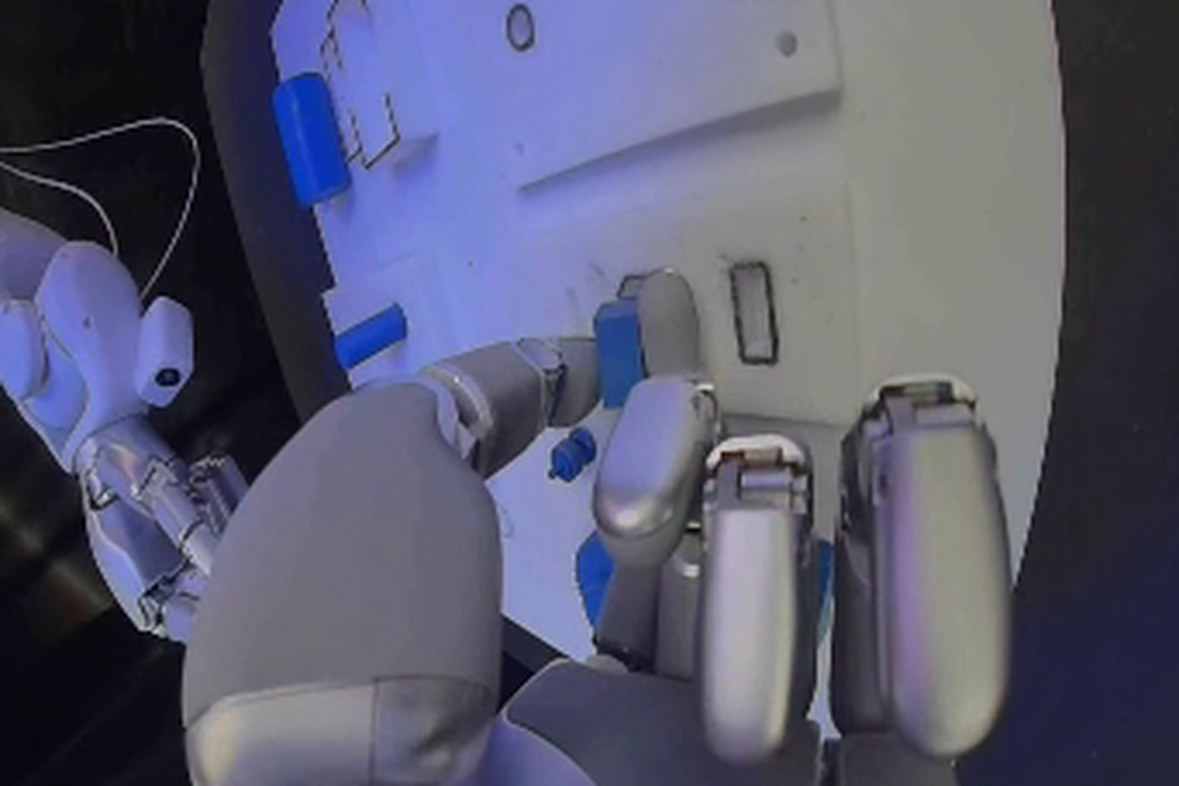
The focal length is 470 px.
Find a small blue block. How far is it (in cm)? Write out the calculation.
Position in the image: (308, 136)
Endpoints: (294, 76), (326, 196)
Size in pixels = sqrt((326 - 294)^2 + (196 - 76)^2) = 124 px
Actual size ≈ 6.3 cm
Distance = focal length * actual size / size in pixels = 470 * 6.3 / 124 = 23.9 cm
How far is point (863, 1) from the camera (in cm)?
7.8
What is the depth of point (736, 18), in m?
0.094
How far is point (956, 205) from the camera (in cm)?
8.1
